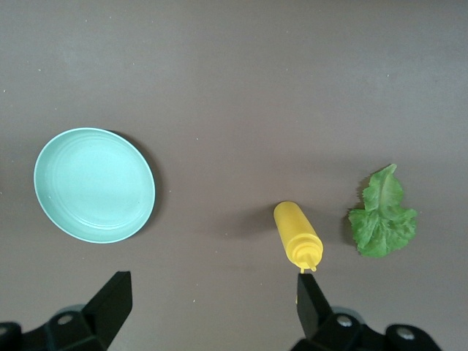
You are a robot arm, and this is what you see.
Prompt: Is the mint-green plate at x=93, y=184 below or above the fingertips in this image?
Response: Above

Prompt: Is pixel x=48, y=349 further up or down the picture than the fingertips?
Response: Down

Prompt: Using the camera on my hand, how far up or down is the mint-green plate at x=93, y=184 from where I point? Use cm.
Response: 0.9 up

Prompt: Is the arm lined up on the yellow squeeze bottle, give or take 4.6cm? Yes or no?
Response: No

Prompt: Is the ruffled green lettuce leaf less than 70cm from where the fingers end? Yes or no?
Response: Yes

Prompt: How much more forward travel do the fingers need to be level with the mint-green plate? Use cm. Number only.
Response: 32.3

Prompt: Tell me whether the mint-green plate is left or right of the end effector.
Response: left

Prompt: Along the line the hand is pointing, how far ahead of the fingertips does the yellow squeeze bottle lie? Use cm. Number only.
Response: 19.7

